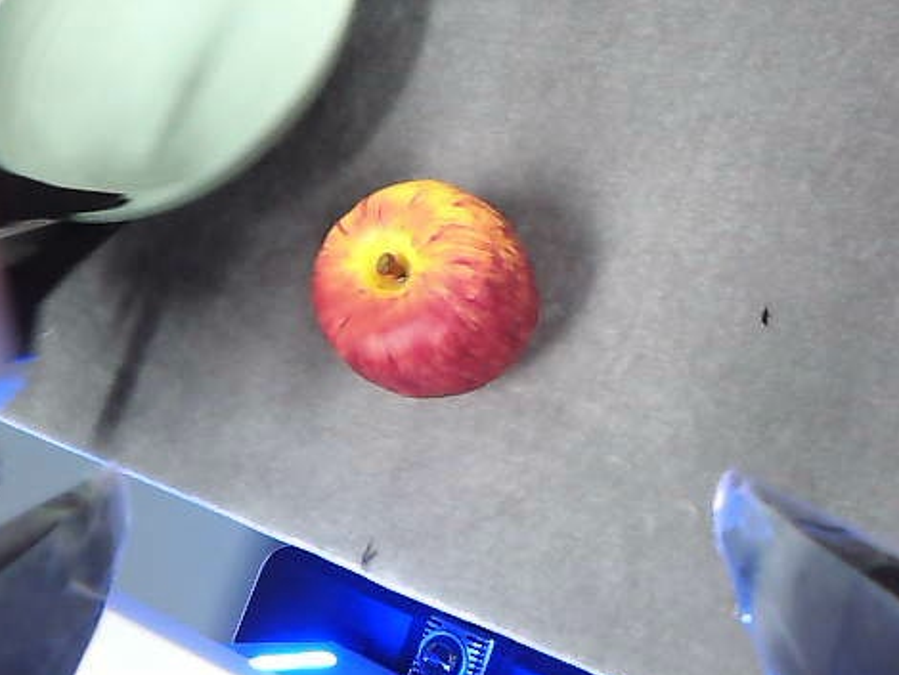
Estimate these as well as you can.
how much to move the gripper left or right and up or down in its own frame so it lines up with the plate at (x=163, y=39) Shift 12.3 cm to the left and 5.3 cm up.
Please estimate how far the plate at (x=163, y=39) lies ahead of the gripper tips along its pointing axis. The plate at (x=163, y=39) is 31.3 cm ahead.
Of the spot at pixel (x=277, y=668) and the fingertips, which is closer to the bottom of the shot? The spot at pixel (x=277, y=668) is closer to the bottom edge than the fingertips.
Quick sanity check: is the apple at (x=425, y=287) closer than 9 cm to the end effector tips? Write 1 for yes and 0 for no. 0
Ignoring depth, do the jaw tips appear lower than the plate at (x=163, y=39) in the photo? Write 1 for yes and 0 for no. 1.
